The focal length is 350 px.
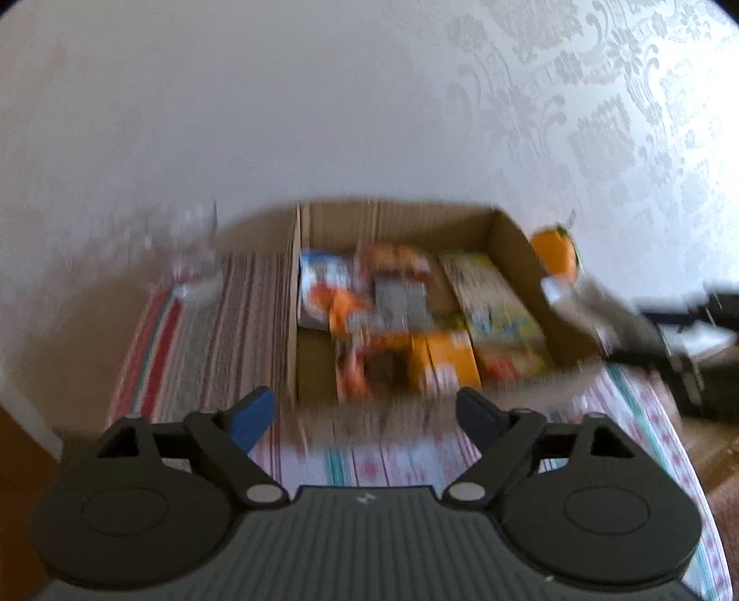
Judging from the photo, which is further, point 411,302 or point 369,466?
point 411,302

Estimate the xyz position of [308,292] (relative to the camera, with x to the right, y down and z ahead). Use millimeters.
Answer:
(-51, -15, 320)

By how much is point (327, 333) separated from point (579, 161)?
0.411 meters

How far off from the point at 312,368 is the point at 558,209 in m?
0.407

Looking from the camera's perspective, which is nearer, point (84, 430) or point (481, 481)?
point (481, 481)

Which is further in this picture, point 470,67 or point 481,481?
point 470,67

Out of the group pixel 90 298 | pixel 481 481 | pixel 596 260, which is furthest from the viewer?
pixel 596 260

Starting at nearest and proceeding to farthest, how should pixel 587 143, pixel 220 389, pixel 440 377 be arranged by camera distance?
pixel 440 377
pixel 220 389
pixel 587 143

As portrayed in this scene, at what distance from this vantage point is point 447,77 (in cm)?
29.3

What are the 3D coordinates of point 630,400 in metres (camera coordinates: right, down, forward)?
(0.288, 0.099, 0.273)

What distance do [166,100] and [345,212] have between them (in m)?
0.242

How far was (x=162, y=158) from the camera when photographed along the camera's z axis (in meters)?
0.302

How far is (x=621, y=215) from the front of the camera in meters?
0.442

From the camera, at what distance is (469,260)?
393mm

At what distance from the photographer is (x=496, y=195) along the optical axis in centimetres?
39.9

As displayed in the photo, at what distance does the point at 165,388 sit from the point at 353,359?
0.174 metres

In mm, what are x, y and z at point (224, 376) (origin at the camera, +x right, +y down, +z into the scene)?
(-123, 60, 281)

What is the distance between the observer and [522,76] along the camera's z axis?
0.293 metres

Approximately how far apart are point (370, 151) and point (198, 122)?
0.622 ft

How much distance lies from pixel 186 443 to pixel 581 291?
0.729 feet

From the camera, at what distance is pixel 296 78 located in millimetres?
277

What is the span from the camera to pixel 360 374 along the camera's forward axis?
0.249 meters

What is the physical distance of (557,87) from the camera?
30.1 cm
